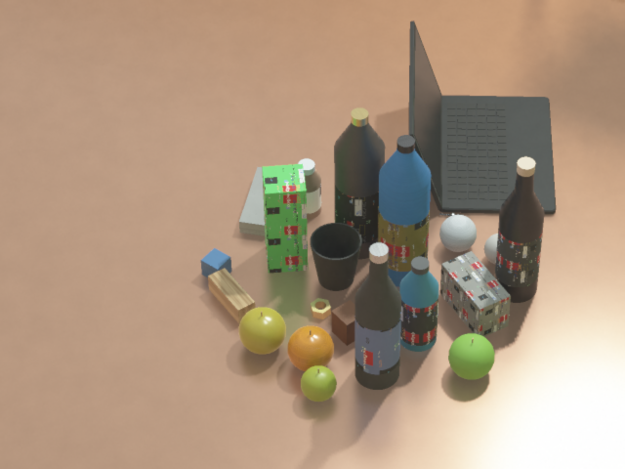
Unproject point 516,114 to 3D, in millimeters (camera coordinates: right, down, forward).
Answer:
(391, -229, 3770)

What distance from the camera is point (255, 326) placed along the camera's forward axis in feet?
10.89

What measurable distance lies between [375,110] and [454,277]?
1.766 feet

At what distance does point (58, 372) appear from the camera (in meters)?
3.35

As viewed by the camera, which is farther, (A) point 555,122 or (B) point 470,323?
(A) point 555,122

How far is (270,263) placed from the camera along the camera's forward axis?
3484 millimetres

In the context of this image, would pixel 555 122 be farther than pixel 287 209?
Yes

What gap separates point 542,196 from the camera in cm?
361.2

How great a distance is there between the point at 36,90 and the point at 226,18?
1.393 feet

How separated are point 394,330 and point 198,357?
36.4cm

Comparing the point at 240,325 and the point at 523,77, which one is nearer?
the point at 240,325

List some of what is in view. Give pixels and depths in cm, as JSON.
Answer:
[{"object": "ball", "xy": [458, 233], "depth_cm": 348.6}]

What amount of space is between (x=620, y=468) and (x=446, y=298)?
45.4 centimetres

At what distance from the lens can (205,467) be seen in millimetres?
3200

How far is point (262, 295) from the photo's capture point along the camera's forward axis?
3.47 metres

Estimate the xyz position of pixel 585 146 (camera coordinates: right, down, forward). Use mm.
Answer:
(517, -167, 3724)

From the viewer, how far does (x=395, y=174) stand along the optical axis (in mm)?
3305

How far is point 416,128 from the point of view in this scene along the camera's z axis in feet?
11.50
